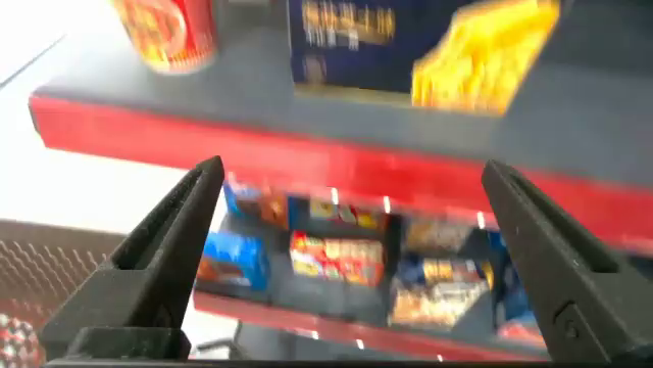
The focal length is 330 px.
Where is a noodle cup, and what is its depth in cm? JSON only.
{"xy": [167, 30], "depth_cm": 24.0}
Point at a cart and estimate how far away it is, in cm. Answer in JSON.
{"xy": [24, 296], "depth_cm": 27.9}
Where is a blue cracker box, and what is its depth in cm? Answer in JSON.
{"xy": [409, 46], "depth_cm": 21.8}
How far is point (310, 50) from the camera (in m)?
0.230
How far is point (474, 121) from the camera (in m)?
0.243
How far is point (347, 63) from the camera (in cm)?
23.4
